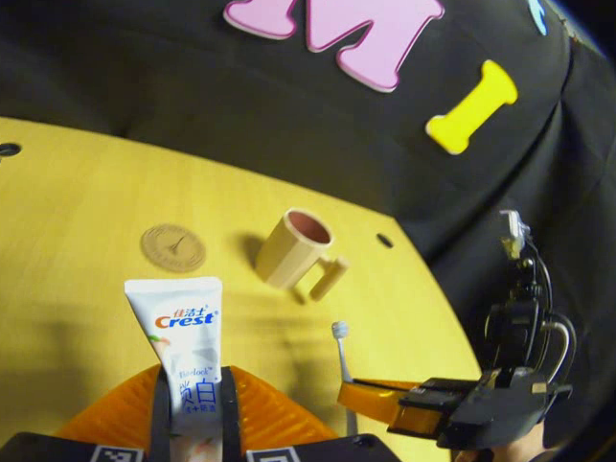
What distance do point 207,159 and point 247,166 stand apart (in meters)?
0.091

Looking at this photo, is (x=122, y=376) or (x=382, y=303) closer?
(x=122, y=376)

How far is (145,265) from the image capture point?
0.337 metres

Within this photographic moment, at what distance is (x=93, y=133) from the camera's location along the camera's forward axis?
1.636 feet

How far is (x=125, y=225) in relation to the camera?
0.368 meters

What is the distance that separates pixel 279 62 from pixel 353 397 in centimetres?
54.5

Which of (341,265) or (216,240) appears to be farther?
(216,240)

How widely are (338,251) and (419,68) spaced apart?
1.530ft

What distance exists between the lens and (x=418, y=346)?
1.726 ft

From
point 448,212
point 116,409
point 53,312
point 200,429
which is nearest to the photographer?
point 116,409

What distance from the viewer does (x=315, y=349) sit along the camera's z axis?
0.387 m

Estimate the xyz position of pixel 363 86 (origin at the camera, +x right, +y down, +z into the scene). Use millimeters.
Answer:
(130, -307, 533)

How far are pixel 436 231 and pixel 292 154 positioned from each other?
0.652 meters

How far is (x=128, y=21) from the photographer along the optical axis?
30.8cm

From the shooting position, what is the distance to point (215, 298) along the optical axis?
103mm

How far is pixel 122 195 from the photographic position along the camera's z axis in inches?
16.21

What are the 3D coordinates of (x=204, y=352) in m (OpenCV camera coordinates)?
(-0.039, 0.056, 0.110)

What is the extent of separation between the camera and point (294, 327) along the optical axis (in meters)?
0.399

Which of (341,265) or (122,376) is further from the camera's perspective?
(341,265)

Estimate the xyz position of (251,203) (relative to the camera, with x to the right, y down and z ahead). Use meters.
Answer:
(-0.111, -0.061, 0.598)

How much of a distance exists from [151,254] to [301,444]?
34.7 cm

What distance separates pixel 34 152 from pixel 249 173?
18.12 inches

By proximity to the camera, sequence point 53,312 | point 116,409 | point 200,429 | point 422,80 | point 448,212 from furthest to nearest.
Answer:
1. point 448,212
2. point 422,80
3. point 53,312
4. point 200,429
5. point 116,409
